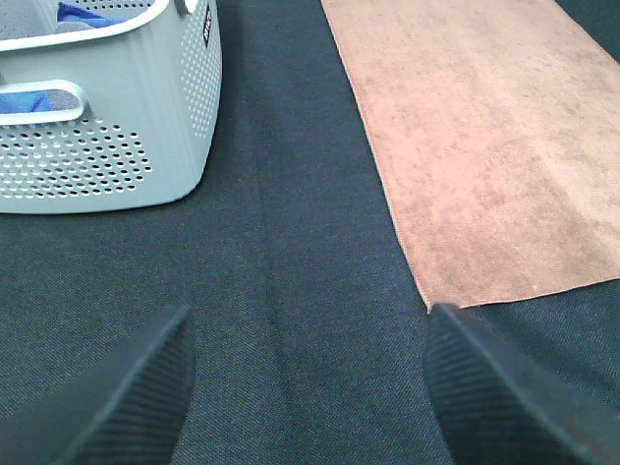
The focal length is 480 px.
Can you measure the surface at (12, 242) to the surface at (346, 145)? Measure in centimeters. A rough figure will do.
approx 34cm

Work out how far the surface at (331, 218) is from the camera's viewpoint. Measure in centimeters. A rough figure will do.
The surface at (331, 218) sits about 46cm away.

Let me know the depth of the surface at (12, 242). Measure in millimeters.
About 449mm from the camera.

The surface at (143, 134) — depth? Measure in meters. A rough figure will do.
About 0.39m from the camera.

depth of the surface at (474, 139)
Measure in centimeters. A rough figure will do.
52cm or so.

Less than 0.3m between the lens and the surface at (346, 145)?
no

